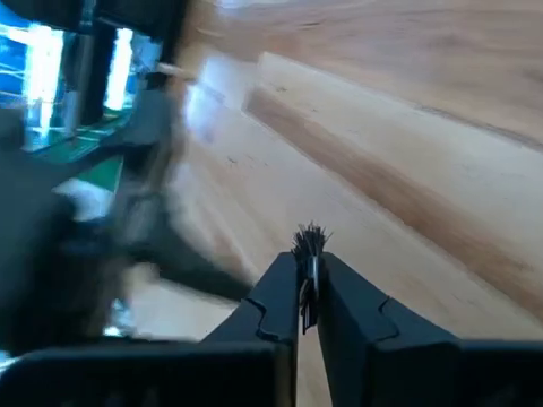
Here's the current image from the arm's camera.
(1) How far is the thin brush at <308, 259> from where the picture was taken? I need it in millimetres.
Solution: 102 millimetres
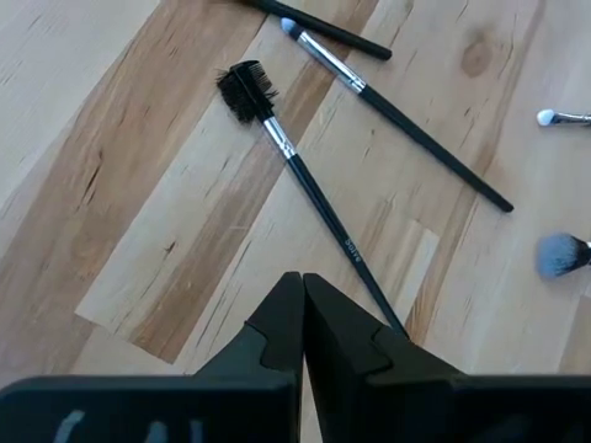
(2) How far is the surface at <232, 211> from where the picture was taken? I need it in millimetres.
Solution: 174 millimetres
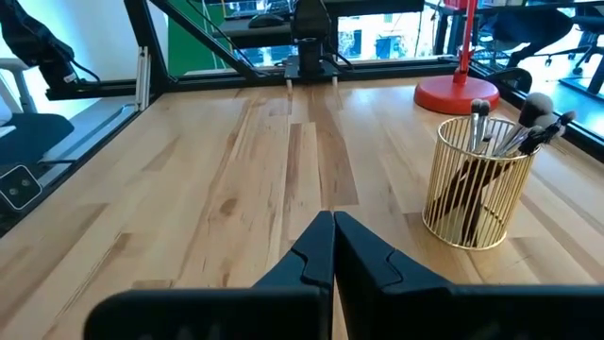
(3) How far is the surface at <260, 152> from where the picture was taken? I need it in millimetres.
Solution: 461 millimetres
